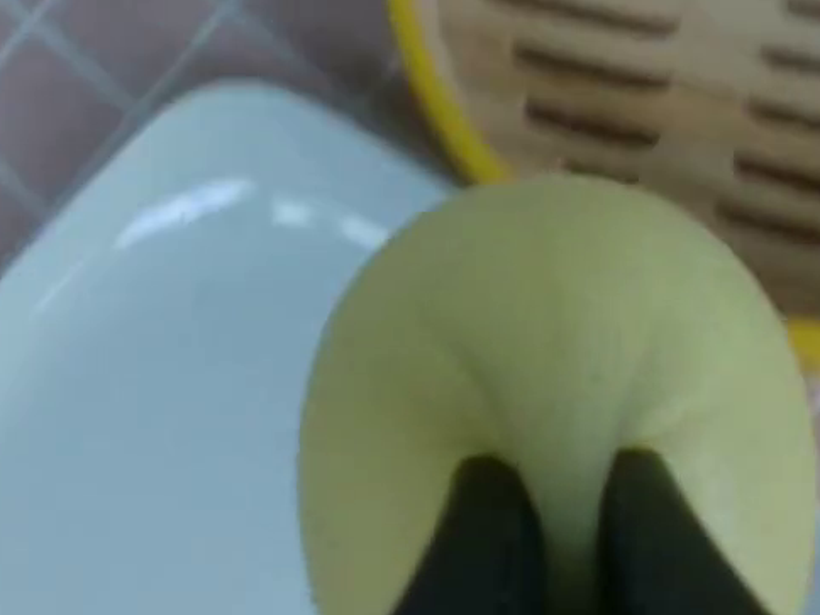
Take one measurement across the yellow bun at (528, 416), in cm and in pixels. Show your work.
Real size ≈ 4.4 cm
Endpoints: (301, 439), (803, 390)
Apparent size = √((803 − 301)² + (439 − 390)²) = 504 px
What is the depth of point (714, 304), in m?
0.124
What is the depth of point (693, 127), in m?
0.369
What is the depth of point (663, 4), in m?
0.377
